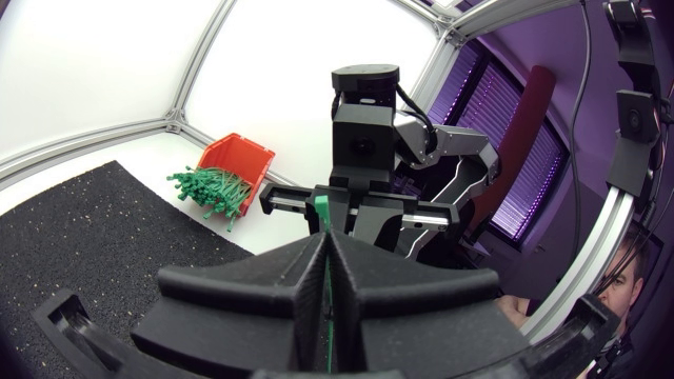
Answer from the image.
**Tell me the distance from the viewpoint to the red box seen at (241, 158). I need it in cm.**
66.9

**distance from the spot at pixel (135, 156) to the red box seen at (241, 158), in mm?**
316

